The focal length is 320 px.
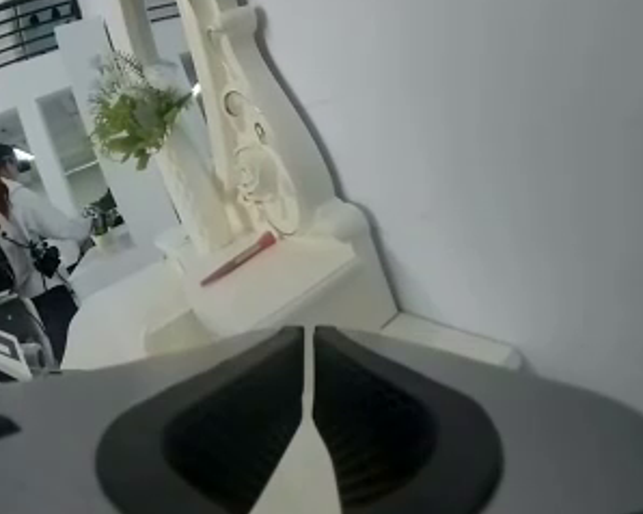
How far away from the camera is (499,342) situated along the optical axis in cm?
26.5

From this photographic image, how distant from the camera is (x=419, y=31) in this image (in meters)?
0.164

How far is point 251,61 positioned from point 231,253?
0.871 feet

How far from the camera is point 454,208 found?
0.748 ft

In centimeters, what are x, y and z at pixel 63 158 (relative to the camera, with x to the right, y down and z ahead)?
(-287.5, -92.2, 289.3)

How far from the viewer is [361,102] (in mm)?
240

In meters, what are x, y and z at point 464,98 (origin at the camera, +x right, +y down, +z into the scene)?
(0.089, -0.091, 0.171)

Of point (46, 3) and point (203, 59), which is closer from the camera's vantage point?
point (203, 59)

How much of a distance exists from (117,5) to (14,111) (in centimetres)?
330.0

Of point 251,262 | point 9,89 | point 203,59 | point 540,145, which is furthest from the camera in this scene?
point 9,89

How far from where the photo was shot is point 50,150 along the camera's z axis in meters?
2.576

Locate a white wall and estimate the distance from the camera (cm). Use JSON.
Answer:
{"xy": [583, 39], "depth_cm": 10.3}

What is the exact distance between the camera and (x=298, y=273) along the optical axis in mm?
326

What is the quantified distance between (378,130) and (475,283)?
14.4 centimetres

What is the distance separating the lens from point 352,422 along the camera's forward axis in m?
0.099

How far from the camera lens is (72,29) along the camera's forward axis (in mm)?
1062

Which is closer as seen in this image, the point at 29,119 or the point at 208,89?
the point at 208,89

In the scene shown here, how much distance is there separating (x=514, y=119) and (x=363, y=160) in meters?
0.141
